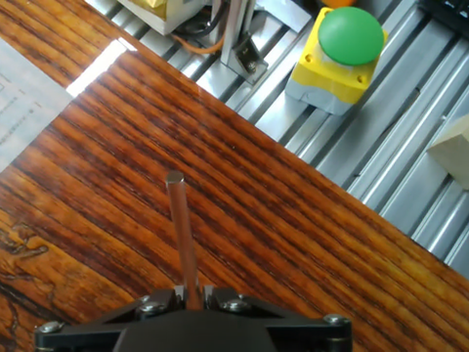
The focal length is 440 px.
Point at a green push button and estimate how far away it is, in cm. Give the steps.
Pixel: (351, 37)
Edge pixels: (319, 36), (383, 36)
Apparent size = 383 - 319 = 64 px
Real size ≈ 5.8 cm
Depth = focal length * real size / apparent size = 440 * 5.8 / 64 = 39.9 cm
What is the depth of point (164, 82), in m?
0.475
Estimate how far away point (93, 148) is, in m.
0.453
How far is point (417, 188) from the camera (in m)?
0.462
